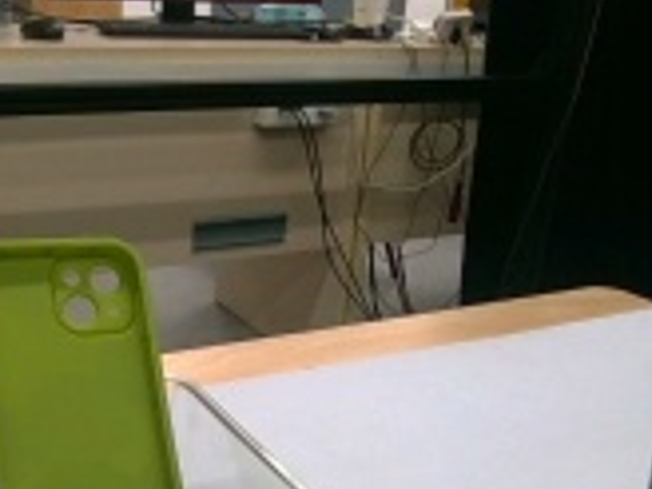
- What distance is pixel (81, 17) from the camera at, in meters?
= 1.893
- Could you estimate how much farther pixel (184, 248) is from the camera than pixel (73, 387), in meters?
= 1.363
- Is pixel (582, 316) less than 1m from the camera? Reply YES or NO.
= YES
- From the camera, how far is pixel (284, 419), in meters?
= 0.488
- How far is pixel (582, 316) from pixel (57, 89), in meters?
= 0.727
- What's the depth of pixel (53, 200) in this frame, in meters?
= 1.507
